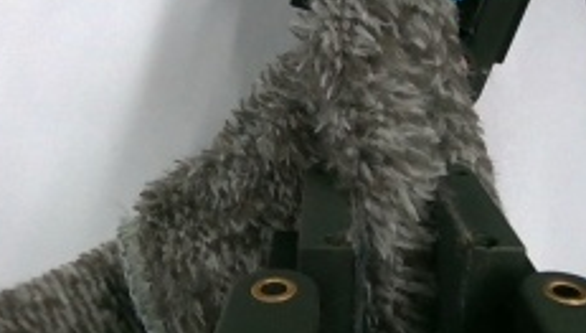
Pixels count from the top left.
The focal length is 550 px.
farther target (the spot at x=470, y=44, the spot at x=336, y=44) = The spot at x=470, y=44
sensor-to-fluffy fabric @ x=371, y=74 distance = 3.5 in
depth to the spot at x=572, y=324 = 2.4 in
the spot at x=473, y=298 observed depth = 2.9 in
